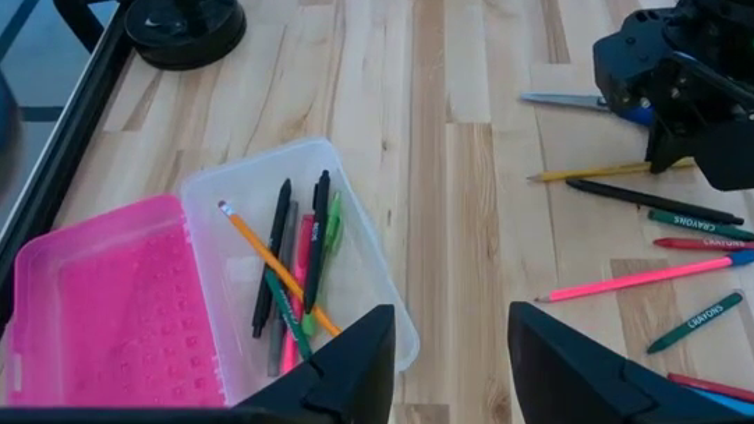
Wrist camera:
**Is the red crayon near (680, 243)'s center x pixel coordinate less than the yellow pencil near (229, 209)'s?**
no

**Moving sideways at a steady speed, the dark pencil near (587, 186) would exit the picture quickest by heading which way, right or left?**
right

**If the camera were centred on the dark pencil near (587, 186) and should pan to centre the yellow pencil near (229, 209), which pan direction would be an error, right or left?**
right

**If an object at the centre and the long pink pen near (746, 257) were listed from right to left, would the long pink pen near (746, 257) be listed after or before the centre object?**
before

